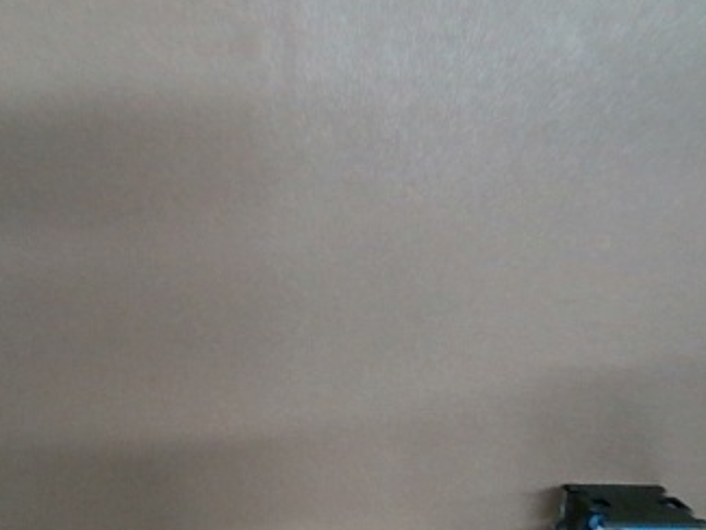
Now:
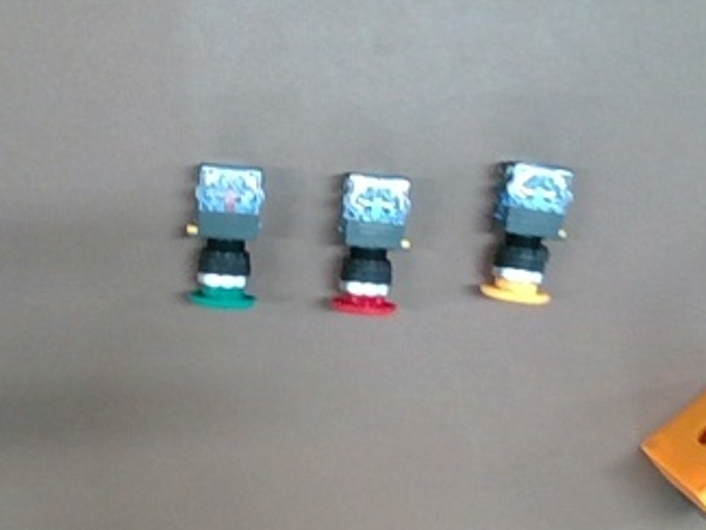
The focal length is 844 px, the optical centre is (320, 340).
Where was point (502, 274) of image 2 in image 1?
out of view
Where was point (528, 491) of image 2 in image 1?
out of view
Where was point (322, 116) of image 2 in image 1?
[527, 396]
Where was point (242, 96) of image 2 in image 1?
[378, 373]
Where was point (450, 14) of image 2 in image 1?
out of view
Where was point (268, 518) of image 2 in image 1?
out of view
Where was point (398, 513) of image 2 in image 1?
out of view
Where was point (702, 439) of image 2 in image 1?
out of view
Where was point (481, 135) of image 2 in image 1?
out of view
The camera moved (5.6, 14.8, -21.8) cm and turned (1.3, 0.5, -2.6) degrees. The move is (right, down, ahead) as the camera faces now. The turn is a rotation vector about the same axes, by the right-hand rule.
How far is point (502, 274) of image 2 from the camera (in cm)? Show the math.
Match in image 1: out of view, so can't triangulate
Depth by eye: about 47.5 cm
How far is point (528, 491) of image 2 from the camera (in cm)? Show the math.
Match in image 1: out of view, so can't triangulate
Depth by eye: about 54.0 cm
